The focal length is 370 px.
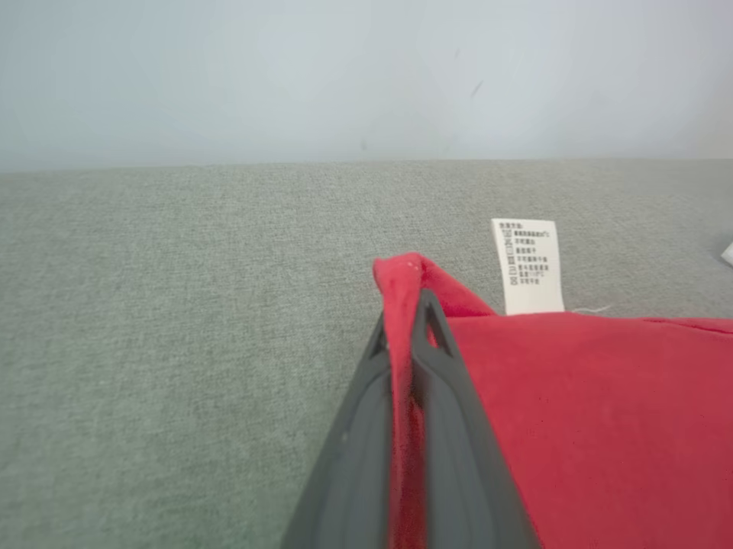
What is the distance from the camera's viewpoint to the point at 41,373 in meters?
0.14

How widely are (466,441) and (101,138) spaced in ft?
1.43

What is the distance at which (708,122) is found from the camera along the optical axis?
49.9 centimetres

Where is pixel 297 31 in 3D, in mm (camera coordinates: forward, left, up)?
(341, 61, 216)

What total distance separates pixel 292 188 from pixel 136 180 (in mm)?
92

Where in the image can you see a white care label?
[527, 266]

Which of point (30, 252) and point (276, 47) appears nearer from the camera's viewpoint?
point (30, 252)

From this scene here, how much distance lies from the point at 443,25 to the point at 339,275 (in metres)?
0.31

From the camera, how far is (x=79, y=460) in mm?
117

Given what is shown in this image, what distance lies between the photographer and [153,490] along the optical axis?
0.11m

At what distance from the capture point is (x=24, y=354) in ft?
0.46

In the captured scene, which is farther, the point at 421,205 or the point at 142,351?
the point at 421,205

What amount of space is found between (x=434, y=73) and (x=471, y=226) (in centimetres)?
23.6

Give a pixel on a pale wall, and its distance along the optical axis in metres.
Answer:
(404, 77), 0.386 metres

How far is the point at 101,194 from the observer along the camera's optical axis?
0.728 feet

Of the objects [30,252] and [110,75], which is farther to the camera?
[110,75]

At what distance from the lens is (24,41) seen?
1.009 feet

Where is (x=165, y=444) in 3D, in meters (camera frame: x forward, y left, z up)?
(0.122, 0.065, -0.055)

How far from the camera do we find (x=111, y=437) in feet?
0.40
